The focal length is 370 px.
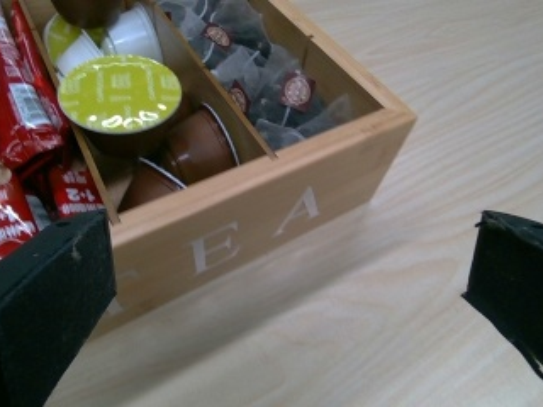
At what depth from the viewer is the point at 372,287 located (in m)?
0.212

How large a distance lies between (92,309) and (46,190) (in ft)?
0.415

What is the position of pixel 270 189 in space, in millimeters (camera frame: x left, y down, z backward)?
(1, -6, -160)

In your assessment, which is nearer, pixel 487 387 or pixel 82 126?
pixel 82 126

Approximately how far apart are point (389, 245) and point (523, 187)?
12.0 cm

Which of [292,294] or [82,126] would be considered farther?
[292,294]

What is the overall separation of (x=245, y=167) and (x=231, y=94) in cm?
6.9

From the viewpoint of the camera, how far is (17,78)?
0.588 feet

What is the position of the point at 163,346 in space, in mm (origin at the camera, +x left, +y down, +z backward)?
(54, 72, -182)

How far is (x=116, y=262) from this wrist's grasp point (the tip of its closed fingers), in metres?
0.071

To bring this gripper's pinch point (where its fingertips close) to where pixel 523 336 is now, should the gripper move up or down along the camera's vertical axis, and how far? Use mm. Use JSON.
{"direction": "down", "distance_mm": 19}

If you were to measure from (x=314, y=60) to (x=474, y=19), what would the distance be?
0.285 metres

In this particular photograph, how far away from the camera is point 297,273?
21.2 centimetres

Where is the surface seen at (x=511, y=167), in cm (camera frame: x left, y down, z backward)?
(-17.8, -2.7, -27.8)

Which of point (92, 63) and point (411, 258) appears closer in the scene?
point (92, 63)

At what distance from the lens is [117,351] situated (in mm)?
178

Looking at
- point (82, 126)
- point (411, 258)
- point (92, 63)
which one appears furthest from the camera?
point (411, 258)

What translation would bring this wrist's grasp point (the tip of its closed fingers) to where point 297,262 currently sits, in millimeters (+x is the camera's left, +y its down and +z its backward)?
(-9, 27, -102)

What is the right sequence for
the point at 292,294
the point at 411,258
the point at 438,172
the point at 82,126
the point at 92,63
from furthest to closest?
the point at 438,172 > the point at 411,258 > the point at 292,294 > the point at 92,63 > the point at 82,126

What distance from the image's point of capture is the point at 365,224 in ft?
0.772

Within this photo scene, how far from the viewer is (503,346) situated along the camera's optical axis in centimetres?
20.0

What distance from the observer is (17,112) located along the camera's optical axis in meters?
0.166

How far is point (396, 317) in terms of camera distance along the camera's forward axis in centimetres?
20.3

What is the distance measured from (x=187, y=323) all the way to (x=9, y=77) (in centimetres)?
15.4

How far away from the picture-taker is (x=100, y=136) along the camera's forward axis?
153 mm

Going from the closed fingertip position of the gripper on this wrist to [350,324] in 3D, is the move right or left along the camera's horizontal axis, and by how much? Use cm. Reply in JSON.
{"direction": "right", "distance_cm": 3.6}

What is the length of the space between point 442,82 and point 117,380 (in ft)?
1.095
